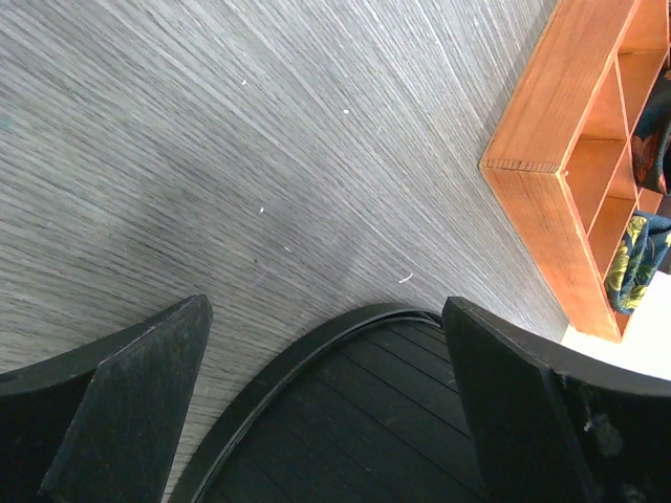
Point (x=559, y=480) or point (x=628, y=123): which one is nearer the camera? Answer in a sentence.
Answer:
That would be point (x=559, y=480).
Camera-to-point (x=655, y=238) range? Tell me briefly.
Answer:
Roughly 37.7 cm.
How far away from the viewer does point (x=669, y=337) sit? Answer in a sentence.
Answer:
It's about 44.9 cm away.
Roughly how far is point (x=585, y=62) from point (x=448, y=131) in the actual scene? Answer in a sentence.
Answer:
It's about 9.6 cm.
